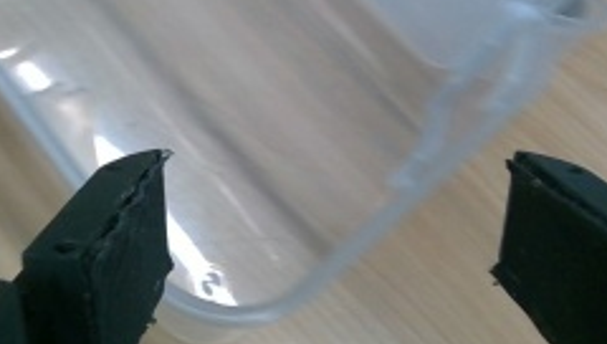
**Question:** At what distance from the camera does the spot at pixel (545, 122) appear?
**Answer:** 34.3 centimetres

**Question:** Which of the spot at pixel (239, 317) and the spot at pixel (486, 54) is the camera farther from?
**Answer:** The spot at pixel (486, 54)

**Question:** Could you estimate how far the spot at pixel (168, 44) is from the camera?
**Answer:** 30.3 centimetres

**Question:** how far past the spot at pixel (158, 132) is the spot at pixel (390, 46), depth-wise
**Answer:** 6.2 centimetres

**Question:** Say the depth of the spot at pixel (499, 122).
**Answer:** 33.3 centimetres

